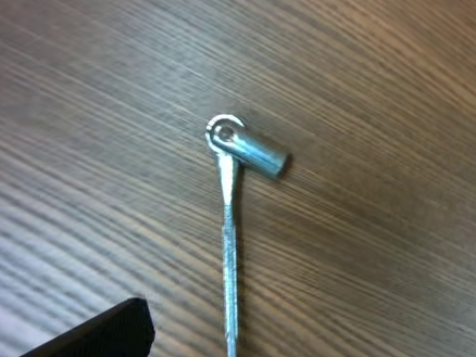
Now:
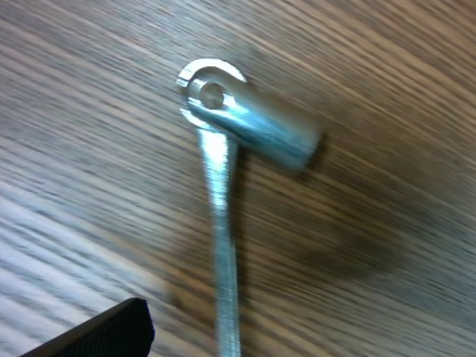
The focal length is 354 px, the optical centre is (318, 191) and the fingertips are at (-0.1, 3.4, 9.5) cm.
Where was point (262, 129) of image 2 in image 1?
[254, 153]
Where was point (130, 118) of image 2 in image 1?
[173, 149]
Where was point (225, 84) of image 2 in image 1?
[233, 128]
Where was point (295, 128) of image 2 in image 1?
[272, 152]
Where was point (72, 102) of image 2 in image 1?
[140, 139]
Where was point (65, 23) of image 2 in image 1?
[138, 93]
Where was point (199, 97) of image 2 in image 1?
[218, 135]
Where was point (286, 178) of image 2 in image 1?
[269, 186]
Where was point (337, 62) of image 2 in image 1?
[301, 116]
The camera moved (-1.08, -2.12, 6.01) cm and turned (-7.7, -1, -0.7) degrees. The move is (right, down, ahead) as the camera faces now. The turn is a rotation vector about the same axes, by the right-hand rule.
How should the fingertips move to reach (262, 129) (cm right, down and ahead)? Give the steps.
Match in image 1: (254, 153)
Lens distortion: small
Without the rotation = (254, 153) rotated by (7.7, 1, 0.7) degrees = (260, 103)
Disparity in y = 103 - 129 = -26 px
Pixels from centre = 103 - 191 = -88 px
Depth = (focal length · move down - pixels from centre · move ahead) / disparity = (354 · (-2.12) - (-88) · 6.01) / (-26) = (-750.48 - (-528.88)) / (-26) = -221.6 / (-26) = 8.5 cm
Right of the camera = (x - centre x) · depth / focal length = (262 - 318) · 8.5 / 354 = -1.3 cm
Down from the camera = (y - centre y) · depth / focal length = (129 - 191) · 8.5 / 354 = -1.5 cm
Offset = (right, down, depth) - fingertips = (-1.3, -1.5, 8.5) - (-0.1, 3.4, 9.5) = (-1.2, -4.9, -1.0) cm
Would the fingertips close on that exact spot? no
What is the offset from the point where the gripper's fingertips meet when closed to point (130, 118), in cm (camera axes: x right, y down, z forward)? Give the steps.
Match in image 1: (173, 149)
Lens distortion: small
Without the rotation = (173, 149) rotated by (7.7, 1, 0.7) degrees = (177, 98)
Disparity in x = 177 - 130 = 47 px
Pixels from centre = 177 - 318 = -141 px
Depth = (focal length · move right - pixels from centre · move ahead) / disparity = (354 · (-1.08) - (-141) · 6.01) / 47 = (-382.32 - (-847.41)) / 47 = 465.09 / 47 = 9.9 cm
Right of the camera = (x - centre x) · depth / focal length = (130 - 318) · 9.9 / 354 = -5.3 cm
Down from the camera = (y - centre y) · depth / focal length = (118 - 191) · 9.9 / 354 = -2.0 cm
Offset = (right, down, depth) - fingertips = (-5.3, -2.0, 9.9) - (-0.1, 3.4, 9.5) = (-5.2, -5.4, 0.4) cm
Would the fingertips close on that exact spot? no
